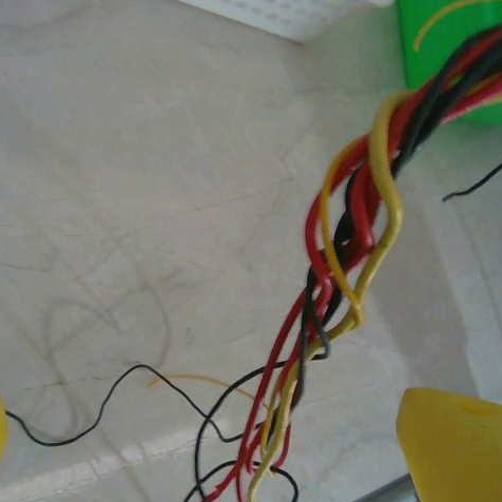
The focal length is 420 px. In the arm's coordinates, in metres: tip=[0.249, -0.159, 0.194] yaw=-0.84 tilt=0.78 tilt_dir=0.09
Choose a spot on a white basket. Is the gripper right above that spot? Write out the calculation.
White basket: pixel (295, 20)
Where the gripper would land: (46, 353)
Error right in the image ≈ 0.168 m
Error up in the image ≈ 0.251 m
Image right, in the arm's axes = (cos(yaw), sin(yaw)) = (cos(-0.84), sin(-0.84)) = (0.667, -0.745)
Image up, in the arm's axes = (-sin(yaw), cos(yaw)) = (0.745, 0.667)
Move = error right * image right + error up * image up = 0.168 * (0.667, -0.745) + 0.251 * (0.745, 0.667) = (0.299, 0.042) m
New position = tip + move = (0.249, -0.159) + (0.299, 0.042) = (0.548, -0.117) m
Length of the move = sqrt(0.299^2 + 0.042^2) = 0.302 m
Lined up (within 0.02 m)? 0.302 >= 0.02, so no
